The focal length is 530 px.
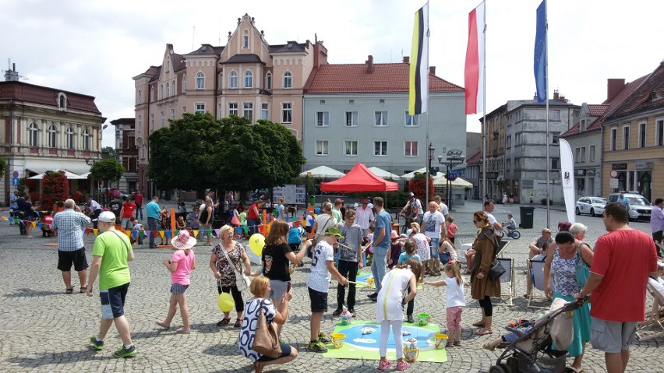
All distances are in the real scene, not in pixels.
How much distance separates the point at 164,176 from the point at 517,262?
836 inches

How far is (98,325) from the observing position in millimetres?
7969

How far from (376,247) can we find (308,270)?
3850 mm

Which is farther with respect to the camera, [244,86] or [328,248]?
[244,86]

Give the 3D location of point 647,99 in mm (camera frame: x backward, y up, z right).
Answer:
(-38500, 6295, 22737)

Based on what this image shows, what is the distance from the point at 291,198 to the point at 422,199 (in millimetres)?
7831

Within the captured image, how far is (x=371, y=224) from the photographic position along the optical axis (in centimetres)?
1468

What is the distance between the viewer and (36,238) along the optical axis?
19984 mm

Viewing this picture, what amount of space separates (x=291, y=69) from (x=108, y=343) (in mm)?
43917

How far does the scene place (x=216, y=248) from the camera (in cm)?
798

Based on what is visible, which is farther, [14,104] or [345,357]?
[14,104]

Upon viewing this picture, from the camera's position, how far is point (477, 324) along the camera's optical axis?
7926mm

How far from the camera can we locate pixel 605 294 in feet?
17.1

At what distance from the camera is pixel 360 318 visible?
28.3 ft

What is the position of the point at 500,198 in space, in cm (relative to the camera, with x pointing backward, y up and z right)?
(-6669, -146, 2108)

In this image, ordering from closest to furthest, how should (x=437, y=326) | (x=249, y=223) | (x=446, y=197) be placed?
(x=437, y=326) < (x=249, y=223) < (x=446, y=197)

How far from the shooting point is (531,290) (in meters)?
9.43

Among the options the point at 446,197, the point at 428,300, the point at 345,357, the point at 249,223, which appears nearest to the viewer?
the point at 345,357

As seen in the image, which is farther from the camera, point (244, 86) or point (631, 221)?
point (244, 86)

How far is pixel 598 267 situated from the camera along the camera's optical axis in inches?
202

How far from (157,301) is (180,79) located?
1949 inches

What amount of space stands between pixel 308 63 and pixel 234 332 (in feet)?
147

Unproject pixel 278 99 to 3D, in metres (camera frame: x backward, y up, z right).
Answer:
(-49.69, 8.12, -4.97)
